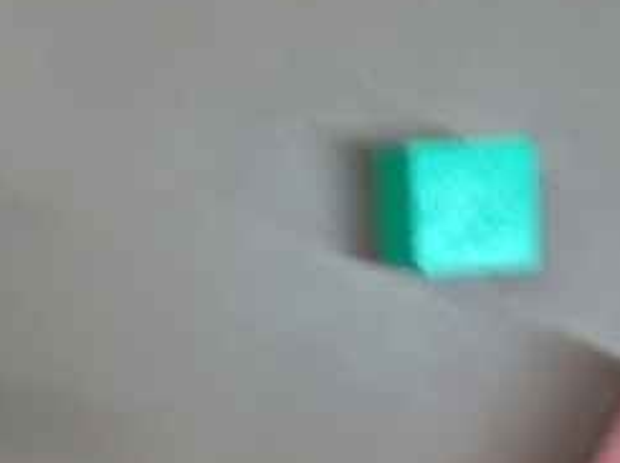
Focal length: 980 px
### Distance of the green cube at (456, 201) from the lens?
Approximately 36.5 cm

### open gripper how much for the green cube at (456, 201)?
Approximately 6.3 cm

